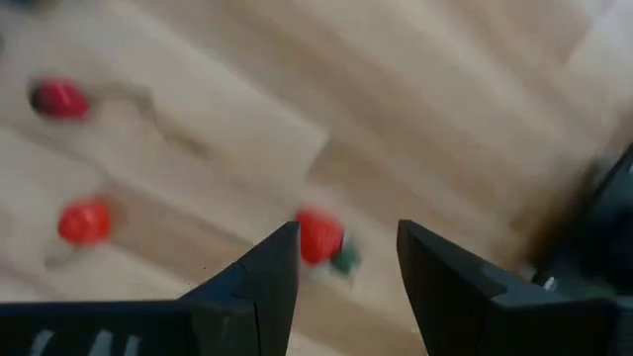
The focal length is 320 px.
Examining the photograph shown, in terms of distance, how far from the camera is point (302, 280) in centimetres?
22.0

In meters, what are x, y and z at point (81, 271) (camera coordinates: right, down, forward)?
(-0.149, 0.056, 0.197)

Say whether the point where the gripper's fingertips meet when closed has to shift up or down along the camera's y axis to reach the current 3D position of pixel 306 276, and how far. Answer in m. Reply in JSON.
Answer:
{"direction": "down", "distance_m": 0.047}

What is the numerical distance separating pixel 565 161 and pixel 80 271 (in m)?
0.336

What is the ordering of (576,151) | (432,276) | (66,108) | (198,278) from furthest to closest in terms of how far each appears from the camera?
(576,151) → (198,278) → (66,108) → (432,276)

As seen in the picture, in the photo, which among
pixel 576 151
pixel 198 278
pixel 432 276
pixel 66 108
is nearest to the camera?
pixel 432 276

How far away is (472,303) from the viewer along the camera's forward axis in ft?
0.204

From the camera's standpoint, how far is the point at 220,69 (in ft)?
0.609

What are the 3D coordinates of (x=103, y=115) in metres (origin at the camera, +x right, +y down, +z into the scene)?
(-0.125, -0.037, 0.181)

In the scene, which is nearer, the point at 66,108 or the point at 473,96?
the point at 66,108

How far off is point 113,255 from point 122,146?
0.069 meters

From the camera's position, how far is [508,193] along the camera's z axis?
0.230 metres

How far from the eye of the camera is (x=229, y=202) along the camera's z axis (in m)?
0.202

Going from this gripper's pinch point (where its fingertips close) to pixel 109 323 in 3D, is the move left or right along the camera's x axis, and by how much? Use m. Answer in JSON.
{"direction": "left", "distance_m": 0.034}

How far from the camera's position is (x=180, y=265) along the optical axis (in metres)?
0.205

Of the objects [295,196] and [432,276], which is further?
[295,196]

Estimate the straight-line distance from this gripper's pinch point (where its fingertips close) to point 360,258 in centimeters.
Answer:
12.0

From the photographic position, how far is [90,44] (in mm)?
173

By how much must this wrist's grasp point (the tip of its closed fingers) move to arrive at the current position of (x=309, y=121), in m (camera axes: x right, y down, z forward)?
(-0.019, -0.055, 0.090)

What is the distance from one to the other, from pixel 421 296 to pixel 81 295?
0.707 feet

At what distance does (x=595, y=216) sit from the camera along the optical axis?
0.229 metres

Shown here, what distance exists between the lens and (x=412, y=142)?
0.695 feet

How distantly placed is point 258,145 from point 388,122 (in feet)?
0.274

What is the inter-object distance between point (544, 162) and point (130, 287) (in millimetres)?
295

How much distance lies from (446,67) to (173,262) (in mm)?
215

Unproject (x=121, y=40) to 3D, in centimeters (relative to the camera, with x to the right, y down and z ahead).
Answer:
(-11.1, -7.8, 17.5)
